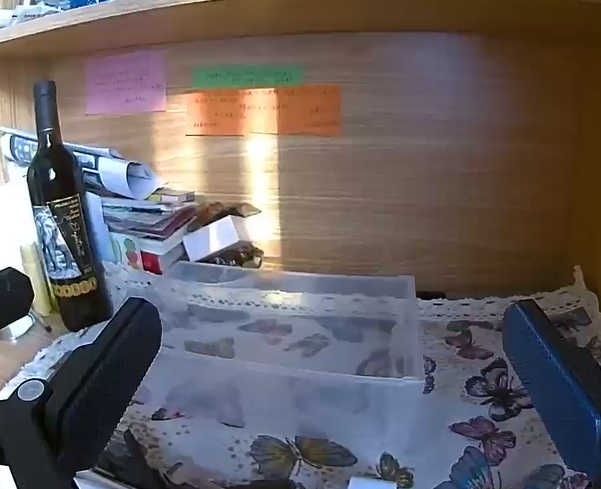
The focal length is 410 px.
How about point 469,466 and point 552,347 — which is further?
point 469,466

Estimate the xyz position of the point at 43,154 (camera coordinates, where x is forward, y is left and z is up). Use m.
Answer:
(0.372, 0.283, 0.087)

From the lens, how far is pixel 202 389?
32.1cm

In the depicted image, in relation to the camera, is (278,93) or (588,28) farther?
(278,93)

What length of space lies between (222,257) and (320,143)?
18.7cm

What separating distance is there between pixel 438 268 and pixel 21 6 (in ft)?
1.954

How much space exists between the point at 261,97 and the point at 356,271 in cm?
25.6

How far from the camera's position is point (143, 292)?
0.472 meters

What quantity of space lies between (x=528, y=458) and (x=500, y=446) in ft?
0.086

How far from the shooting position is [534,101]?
412 millimetres

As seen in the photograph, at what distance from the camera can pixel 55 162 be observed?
1.236 ft

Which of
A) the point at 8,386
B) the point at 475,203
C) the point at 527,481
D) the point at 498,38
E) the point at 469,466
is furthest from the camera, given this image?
the point at 475,203

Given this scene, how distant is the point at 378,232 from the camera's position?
0.514 meters

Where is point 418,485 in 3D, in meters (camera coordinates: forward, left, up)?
(0.242, -0.078, -0.173)

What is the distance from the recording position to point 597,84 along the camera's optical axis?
1.121 ft

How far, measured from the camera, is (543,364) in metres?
0.080

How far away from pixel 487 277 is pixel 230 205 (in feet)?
1.180

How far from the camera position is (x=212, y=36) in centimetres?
43.8

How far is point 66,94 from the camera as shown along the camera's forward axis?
20.79 inches

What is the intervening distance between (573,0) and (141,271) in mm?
511

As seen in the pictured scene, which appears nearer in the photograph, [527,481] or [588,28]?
[527,481]

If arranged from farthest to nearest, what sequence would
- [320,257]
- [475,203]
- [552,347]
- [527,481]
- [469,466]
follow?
[320,257] → [475,203] → [469,466] → [527,481] → [552,347]

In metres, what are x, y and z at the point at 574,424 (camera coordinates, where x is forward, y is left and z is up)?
(0.062, -0.053, -0.039)
